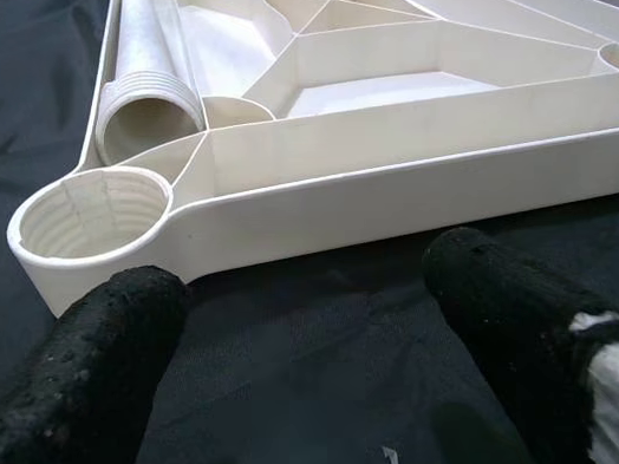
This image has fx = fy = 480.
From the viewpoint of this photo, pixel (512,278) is 78 mm away.
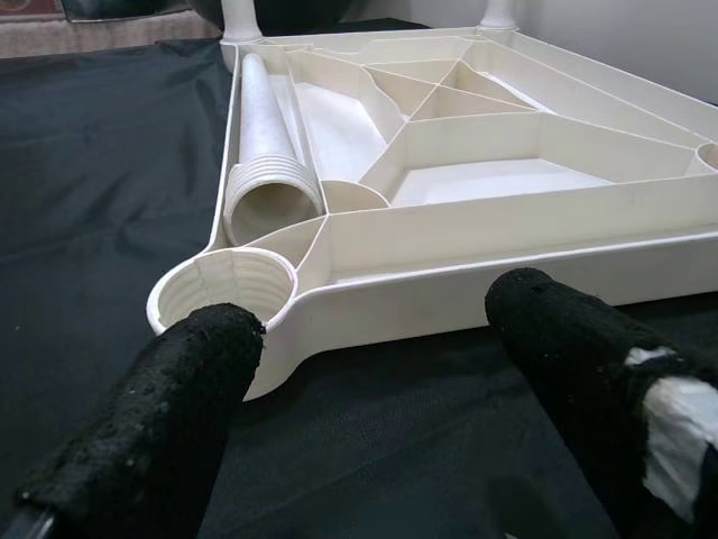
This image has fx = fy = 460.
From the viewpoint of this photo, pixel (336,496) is 141 mm away.
